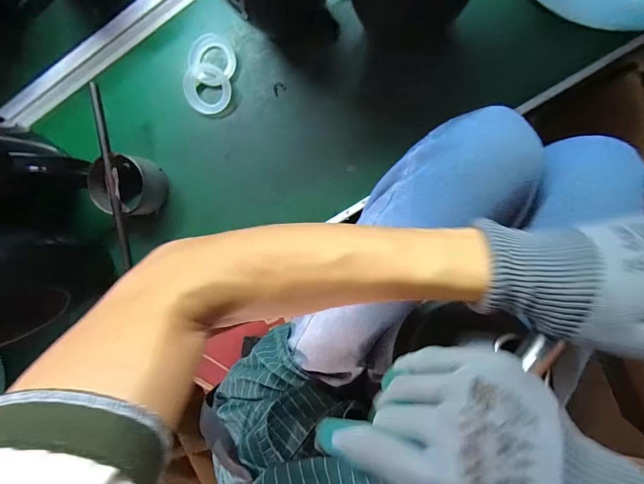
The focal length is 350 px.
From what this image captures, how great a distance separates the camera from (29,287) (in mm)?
433

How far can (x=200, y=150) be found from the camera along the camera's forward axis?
464 mm

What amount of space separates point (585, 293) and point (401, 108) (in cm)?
31.9

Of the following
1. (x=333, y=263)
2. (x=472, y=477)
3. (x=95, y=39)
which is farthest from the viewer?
(x=95, y=39)

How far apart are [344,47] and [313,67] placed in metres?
0.044

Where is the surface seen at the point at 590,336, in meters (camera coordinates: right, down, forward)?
(0.146, 0.052, 0.191)

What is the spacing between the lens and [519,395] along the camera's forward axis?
15.9 cm

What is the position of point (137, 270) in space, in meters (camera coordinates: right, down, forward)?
(-0.120, 0.019, 0.227)

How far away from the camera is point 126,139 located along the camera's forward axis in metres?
0.453

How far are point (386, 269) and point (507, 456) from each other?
10.7 cm

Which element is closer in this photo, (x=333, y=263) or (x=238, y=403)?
(x=333, y=263)

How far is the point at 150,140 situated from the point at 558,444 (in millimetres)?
501

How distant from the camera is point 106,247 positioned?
1.661 ft

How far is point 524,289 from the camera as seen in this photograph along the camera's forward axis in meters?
0.202

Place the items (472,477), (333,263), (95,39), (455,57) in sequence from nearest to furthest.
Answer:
(472,477) → (333,263) → (455,57) → (95,39)

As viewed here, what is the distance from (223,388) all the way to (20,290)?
0.901 ft

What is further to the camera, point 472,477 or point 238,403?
point 238,403

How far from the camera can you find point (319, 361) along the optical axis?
37.4 centimetres

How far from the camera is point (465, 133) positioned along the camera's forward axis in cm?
29.5

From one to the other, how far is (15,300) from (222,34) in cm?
41.3

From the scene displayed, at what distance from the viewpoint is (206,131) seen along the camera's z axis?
1.503 ft

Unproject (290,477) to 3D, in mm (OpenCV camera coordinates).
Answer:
(-28, 208, 309)

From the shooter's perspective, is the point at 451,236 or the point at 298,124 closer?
the point at 451,236
